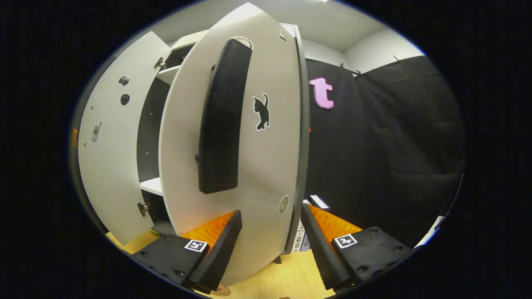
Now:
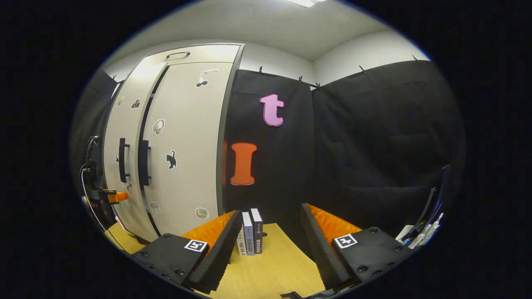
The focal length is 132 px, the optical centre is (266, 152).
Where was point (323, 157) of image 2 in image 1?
[373, 143]
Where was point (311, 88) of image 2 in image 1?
[354, 75]
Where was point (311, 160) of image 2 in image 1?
[362, 147]
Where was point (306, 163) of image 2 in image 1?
[357, 149]
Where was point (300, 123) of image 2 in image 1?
[349, 107]
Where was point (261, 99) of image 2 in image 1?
[310, 82]
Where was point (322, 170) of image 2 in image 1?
[372, 158]
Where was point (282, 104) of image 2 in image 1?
[330, 88]
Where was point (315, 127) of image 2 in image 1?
[363, 112]
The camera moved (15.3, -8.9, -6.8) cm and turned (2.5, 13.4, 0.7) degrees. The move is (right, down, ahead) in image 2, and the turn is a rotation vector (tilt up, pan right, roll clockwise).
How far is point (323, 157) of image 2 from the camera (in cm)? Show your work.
In image 1: (373, 143)
Lens distortion: too large to triangulate
Estimated depth ~ 96.9 cm
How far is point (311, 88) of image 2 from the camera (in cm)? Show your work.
In image 1: (354, 75)
Lens distortion: too large to triangulate
Estimated depth ~ 112.3 cm
